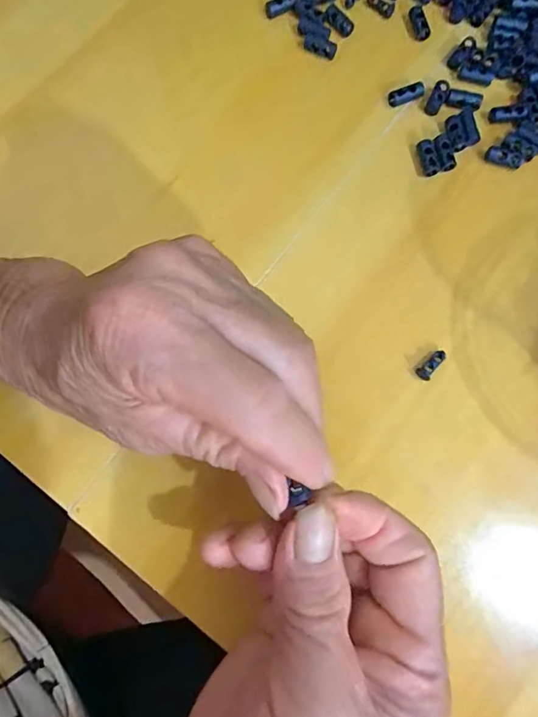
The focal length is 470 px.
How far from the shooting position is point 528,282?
9.29 inches

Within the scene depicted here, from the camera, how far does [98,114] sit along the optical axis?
0.848ft

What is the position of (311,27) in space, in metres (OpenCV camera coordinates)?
(0.024, -0.185, 0.261)

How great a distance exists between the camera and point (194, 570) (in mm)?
201

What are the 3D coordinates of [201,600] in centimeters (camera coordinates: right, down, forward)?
(-2.8, 10.2, 19.7)

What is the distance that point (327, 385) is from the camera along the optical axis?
222 millimetres

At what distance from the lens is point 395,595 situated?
154 millimetres

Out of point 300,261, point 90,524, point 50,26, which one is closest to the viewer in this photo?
point 90,524

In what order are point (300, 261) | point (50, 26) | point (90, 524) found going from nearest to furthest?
point (90, 524), point (300, 261), point (50, 26)

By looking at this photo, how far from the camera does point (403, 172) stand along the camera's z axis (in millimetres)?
249

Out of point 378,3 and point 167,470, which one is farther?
point 378,3

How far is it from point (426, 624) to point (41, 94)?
30.8cm

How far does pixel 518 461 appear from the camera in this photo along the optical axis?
21.7 centimetres

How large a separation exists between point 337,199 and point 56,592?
13.79 inches

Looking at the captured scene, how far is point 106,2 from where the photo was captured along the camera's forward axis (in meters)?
0.269

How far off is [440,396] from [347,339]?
0.051 meters

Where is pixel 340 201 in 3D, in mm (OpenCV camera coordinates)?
(37, -82, 244)

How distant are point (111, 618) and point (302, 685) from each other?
29.1 cm

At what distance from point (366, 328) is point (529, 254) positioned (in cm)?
9.6

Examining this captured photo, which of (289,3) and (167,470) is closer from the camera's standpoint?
(167,470)

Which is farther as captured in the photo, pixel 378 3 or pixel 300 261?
pixel 378 3

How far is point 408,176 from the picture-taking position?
9.80 inches

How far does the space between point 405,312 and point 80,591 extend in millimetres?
326
